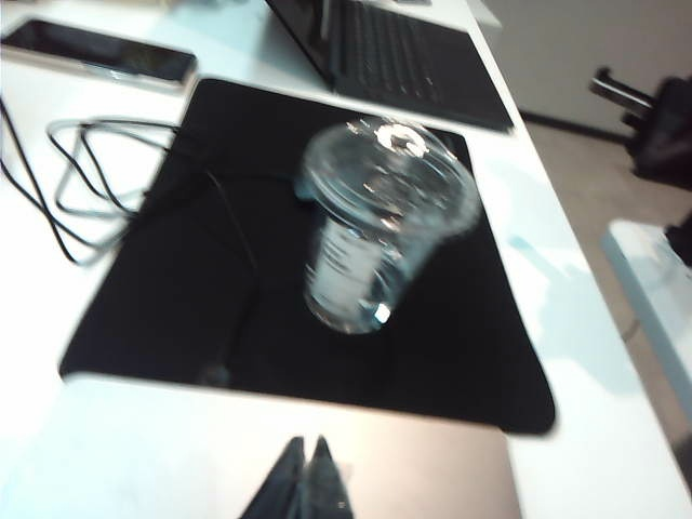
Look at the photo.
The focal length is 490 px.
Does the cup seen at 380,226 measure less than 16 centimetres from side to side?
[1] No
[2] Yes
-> [2]
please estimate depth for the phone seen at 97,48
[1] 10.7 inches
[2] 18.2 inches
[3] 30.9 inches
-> [2]
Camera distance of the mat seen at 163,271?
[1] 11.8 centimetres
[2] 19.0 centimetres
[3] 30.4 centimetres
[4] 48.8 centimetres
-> [3]
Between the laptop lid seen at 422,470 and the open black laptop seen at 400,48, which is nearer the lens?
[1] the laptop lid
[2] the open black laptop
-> [1]
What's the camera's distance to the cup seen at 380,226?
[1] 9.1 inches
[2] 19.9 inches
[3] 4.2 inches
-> [1]
